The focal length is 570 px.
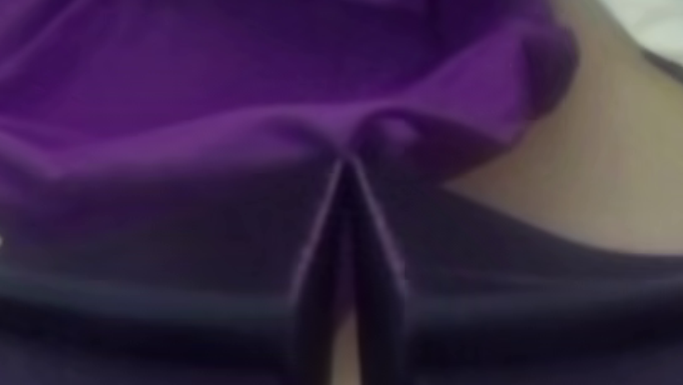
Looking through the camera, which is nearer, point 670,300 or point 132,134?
point 670,300

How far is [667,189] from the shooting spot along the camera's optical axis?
218 millimetres

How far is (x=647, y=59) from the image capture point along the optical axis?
0.740 ft

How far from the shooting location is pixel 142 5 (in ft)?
0.875

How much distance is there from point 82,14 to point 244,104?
10.9 cm

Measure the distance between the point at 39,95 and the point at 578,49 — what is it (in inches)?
10.47

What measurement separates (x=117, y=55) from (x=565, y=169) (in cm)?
21.7

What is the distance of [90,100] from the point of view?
0.868 ft

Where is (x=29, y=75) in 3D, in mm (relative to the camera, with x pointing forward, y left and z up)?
(270, 167, 52)

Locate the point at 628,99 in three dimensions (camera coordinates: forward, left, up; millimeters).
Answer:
(226, -125, 34)

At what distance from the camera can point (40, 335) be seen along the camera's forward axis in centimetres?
4.4

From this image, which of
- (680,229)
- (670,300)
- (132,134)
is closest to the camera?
(670,300)

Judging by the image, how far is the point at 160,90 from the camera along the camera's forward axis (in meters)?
0.258

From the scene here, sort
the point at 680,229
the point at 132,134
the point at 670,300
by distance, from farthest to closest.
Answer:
1. the point at 132,134
2. the point at 680,229
3. the point at 670,300

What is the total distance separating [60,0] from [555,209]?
271 millimetres

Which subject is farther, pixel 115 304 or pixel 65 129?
pixel 65 129

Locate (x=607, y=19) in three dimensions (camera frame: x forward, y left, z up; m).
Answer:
(0.230, -0.120, 0.072)

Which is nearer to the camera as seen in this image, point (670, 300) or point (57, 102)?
point (670, 300)

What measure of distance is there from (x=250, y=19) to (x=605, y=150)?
0.559ft

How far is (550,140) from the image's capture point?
0.231m

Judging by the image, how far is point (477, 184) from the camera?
0.233 metres

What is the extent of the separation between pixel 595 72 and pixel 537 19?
1.47 inches

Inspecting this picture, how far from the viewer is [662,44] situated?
203 millimetres
